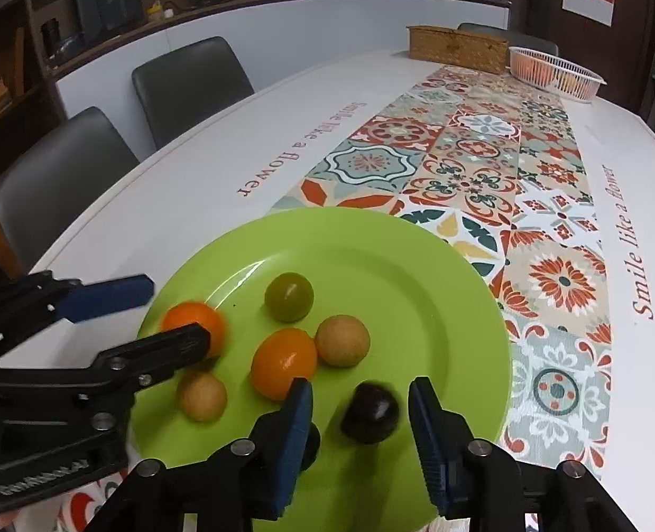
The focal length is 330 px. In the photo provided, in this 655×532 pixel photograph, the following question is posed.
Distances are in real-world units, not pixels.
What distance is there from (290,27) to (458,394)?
1556mm

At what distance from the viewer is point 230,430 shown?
0.150m

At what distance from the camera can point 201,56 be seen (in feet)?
2.729

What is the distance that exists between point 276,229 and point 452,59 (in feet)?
2.475

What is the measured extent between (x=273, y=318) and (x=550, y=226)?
239mm

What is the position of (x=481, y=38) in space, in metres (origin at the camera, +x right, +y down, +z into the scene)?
(0.355, -0.577, 0.594)

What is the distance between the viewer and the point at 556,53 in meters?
0.697

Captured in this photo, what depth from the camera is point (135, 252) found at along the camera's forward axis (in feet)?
0.911

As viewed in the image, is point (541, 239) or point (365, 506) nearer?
point (365, 506)

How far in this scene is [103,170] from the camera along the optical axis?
24.78 inches

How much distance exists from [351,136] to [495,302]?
28.4 centimetres

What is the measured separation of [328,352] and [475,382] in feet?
0.246

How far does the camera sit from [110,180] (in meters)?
0.647

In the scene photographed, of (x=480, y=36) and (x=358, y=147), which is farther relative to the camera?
(x=480, y=36)

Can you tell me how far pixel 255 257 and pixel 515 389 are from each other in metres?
0.186

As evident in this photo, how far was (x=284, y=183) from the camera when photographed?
0.316m

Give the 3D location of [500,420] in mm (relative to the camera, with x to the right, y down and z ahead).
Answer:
(78, 70, 121)

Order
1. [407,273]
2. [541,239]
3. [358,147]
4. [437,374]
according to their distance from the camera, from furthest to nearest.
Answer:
[358,147] > [541,239] > [407,273] > [437,374]

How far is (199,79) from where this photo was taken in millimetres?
843

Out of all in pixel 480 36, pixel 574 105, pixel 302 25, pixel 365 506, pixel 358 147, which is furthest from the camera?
pixel 302 25

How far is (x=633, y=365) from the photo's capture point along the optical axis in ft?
0.453

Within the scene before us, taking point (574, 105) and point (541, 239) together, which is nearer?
point (541, 239)

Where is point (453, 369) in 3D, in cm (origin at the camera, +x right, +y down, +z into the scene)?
(6.4, 5.2, 15.1)
